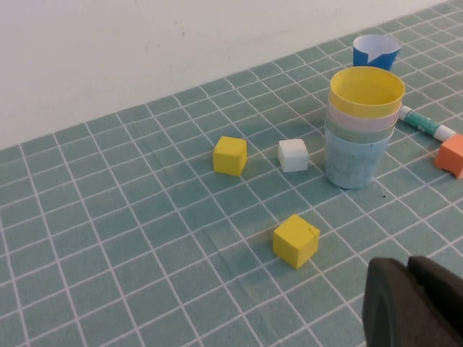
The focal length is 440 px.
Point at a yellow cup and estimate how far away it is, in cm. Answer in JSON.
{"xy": [365, 92], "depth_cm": 50.6}
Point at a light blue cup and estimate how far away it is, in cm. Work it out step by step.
Pixel: (375, 50)
Edge pixels: (353, 48), (397, 54)
Size in pixels = sqrt((397 - 353)^2 + (54 - 48)^2) = 44 px
True size: about 5.4 cm
Depth = focal length * true size / size in pixels = 440 * 5.4 / 44 = 54.0 cm
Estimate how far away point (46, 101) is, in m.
0.645
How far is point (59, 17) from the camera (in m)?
0.587
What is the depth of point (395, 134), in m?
0.635
